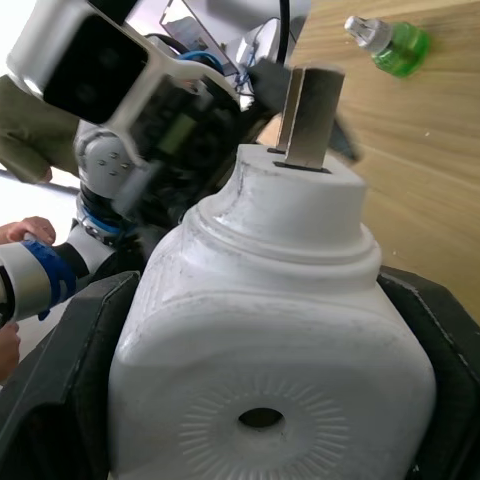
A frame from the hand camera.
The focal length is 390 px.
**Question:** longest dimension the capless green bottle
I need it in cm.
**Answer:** 7.8

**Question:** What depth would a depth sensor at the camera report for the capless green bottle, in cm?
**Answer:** 34.5

